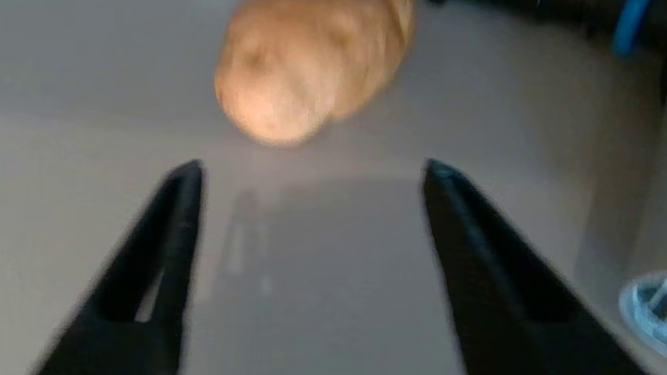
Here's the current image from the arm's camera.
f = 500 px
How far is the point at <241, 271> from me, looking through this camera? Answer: The point at <241, 271> sits about 7.0 in away.
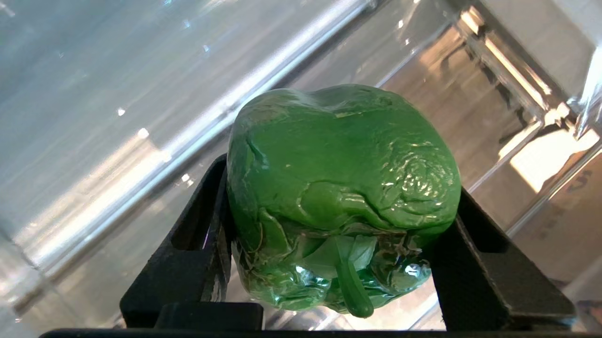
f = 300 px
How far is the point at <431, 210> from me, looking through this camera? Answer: The point at <431, 210> sits about 3.0 in away.
